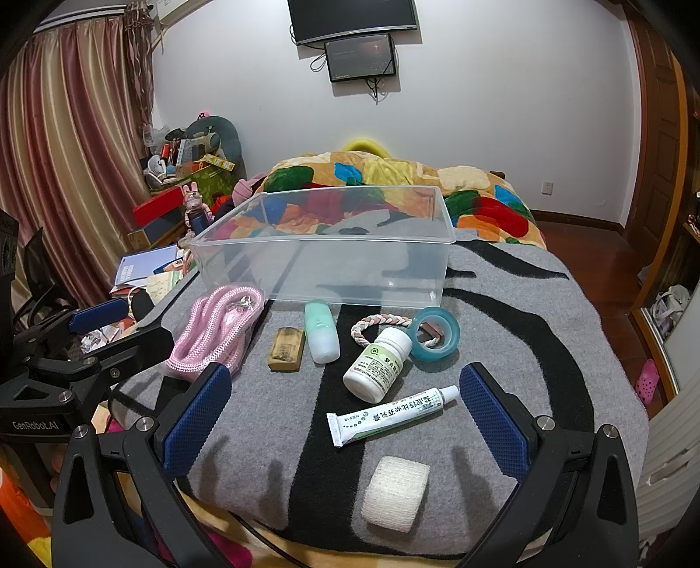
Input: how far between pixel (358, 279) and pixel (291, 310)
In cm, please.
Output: 7.4 cm.
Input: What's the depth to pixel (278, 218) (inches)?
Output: 15.2 in.
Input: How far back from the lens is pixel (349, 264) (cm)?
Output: 22.7 cm.
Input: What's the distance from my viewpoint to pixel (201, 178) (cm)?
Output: 146.1 cm.
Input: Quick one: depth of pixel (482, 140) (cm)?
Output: 135.7 cm.
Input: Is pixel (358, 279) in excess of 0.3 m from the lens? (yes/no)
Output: No.
